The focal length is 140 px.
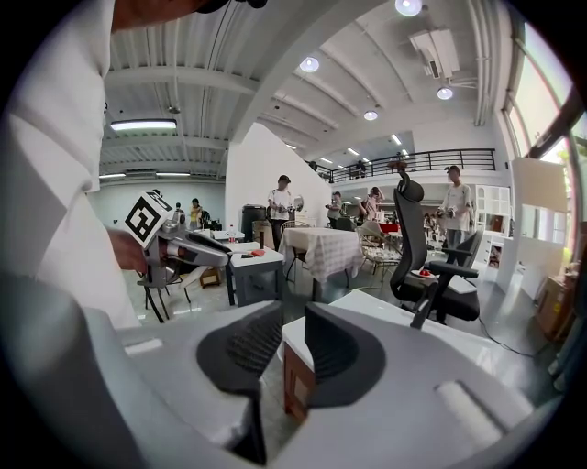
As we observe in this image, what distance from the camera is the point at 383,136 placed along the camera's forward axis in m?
4.653

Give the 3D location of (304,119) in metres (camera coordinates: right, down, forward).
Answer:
(0.487, -5.459, 5.428)

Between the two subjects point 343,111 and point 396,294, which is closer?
point 396,294

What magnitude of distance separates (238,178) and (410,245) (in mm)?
3172

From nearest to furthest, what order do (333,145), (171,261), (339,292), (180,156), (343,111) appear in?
(171,261) → (339,292) → (180,156) → (343,111) → (333,145)

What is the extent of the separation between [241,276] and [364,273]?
1.762 m

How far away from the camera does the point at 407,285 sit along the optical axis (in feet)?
2.189

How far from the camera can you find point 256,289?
49.09 inches

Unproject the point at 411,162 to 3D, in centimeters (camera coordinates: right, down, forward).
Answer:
(473.1, -293.9, 425.3)

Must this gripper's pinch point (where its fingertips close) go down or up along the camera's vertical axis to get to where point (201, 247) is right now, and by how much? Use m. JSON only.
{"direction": "up", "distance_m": 0.031}

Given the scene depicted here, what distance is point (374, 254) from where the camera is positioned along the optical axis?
48.53 inches

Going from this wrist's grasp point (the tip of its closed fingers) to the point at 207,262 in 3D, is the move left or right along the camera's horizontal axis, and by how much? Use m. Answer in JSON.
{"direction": "left", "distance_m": 0.142}

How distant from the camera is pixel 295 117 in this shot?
17.340ft

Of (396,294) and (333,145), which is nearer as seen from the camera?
(396,294)

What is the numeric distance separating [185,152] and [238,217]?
2180mm

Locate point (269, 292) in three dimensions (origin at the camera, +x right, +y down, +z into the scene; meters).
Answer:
(-0.238, 0.543, 1.233)

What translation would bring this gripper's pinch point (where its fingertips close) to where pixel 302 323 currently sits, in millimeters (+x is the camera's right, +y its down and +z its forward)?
(32, 239, 302)

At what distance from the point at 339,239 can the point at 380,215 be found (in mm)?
2427

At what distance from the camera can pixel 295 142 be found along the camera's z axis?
6.220 meters

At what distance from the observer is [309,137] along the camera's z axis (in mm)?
6419

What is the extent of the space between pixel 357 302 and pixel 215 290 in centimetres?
208.2

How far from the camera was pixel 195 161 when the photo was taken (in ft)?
12.045

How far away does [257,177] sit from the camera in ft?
10.517

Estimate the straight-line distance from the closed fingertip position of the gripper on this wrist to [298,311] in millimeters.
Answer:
1257

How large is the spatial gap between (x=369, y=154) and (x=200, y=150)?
7.340 metres

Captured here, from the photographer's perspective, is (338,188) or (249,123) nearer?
(249,123)

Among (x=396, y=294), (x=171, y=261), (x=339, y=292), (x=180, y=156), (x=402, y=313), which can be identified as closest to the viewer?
(x=171, y=261)
